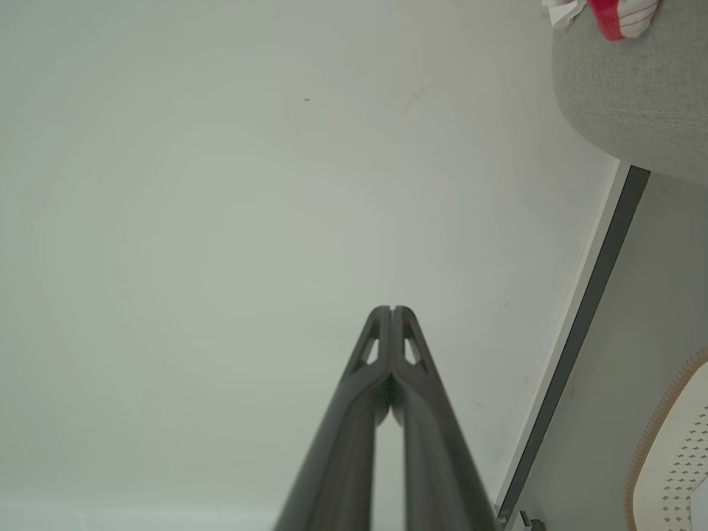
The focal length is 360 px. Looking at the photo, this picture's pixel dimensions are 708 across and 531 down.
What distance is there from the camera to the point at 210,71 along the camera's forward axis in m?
0.572

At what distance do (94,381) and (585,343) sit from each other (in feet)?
3.516

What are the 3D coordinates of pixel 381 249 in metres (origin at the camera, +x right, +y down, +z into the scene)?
(0.049, -0.029, 0.659)

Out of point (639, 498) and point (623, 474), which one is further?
point (623, 474)

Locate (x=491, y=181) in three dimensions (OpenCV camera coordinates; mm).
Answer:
(233, -144, 602)

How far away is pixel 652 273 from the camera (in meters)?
0.563

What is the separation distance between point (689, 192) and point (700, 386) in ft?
1.155

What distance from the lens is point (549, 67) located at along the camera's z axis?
0.530 metres

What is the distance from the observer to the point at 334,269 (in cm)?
68.0

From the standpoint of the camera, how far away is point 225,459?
886 mm

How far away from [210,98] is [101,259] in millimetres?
361

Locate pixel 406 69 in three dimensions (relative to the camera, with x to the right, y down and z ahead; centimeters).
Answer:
(7.9, -29.3, 55.1)

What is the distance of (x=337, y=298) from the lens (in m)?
0.702

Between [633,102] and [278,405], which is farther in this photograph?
[278,405]

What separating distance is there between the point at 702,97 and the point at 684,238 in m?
0.478

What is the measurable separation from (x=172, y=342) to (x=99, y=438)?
1.212 feet

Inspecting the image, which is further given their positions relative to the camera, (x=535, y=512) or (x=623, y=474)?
(x=535, y=512)

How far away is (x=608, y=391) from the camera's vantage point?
63.5cm

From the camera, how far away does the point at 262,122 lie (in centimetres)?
59.4

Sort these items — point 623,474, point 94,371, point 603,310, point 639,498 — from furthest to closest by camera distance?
point 94,371, point 603,310, point 623,474, point 639,498

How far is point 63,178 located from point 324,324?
50.3cm

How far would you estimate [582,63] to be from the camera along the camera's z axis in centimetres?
27.2

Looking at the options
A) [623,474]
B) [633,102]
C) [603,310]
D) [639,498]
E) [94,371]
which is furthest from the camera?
[94,371]
